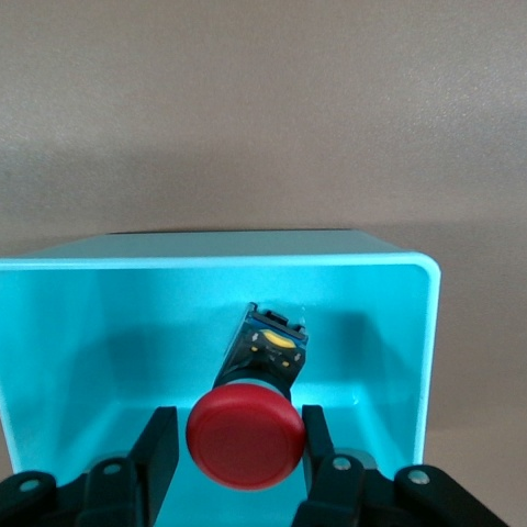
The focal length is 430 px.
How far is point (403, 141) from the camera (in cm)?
18.2
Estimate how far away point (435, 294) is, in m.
0.126
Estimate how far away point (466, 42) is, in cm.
17.0
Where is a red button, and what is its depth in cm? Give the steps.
Pixel: (246, 436)
Opposite edges: (187, 436), (304, 436)
Apparent span = 304 − 187 = 117 px
Physical span ≈ 3.7 cm
Distance = focal length × physical span ÷ apparent span = 430 × 3.7 ÷ 117 = 13.6 cm
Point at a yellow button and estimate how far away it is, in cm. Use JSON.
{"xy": [280, 340], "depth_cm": 16.8}
